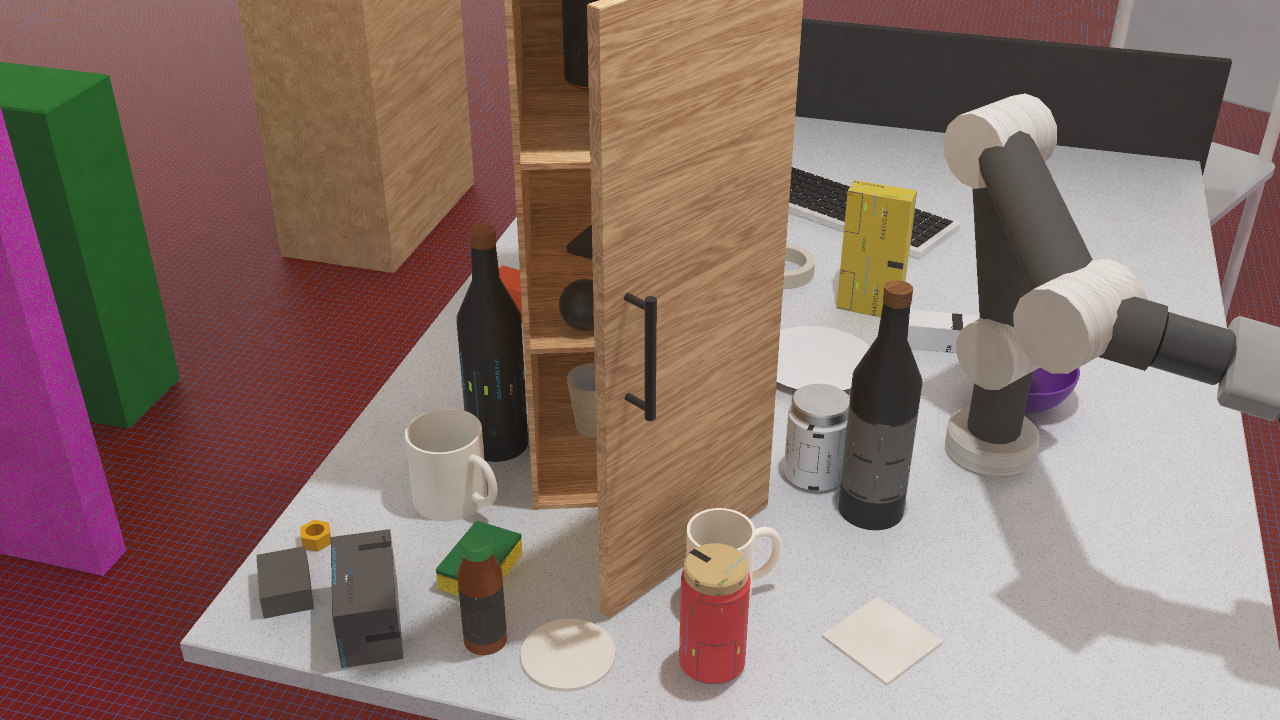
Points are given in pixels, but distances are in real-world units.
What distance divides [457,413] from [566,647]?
1.084 ft

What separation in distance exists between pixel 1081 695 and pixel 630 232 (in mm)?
647

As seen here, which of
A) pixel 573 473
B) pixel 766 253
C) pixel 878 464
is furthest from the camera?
pixel 573 473

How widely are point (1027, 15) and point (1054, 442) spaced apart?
385.4 cm

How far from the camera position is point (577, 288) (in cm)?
142.2

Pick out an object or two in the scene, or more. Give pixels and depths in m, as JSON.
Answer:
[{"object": "bottle", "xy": [481, 596], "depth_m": 1.307}, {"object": "box", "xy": [874, 244], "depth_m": 1.847}]

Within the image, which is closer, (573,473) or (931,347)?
(573,473)

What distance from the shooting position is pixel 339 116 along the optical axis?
319.9 centimetres

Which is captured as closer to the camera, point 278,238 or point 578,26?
point 578,26

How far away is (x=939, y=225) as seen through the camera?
210.6 centimetres

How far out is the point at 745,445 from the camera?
1.457m

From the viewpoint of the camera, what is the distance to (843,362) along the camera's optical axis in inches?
70.82

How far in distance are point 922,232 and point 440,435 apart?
0.913m

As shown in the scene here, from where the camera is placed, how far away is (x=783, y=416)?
66.96 inches

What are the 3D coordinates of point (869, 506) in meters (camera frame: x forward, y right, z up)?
(1.497, 0.261, -0.167)

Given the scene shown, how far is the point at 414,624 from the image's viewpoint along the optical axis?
1.389 metres

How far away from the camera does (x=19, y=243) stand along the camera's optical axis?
2.107 metres

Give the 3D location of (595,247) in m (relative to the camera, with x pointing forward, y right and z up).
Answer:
(1.155, -0.039, 0.099)
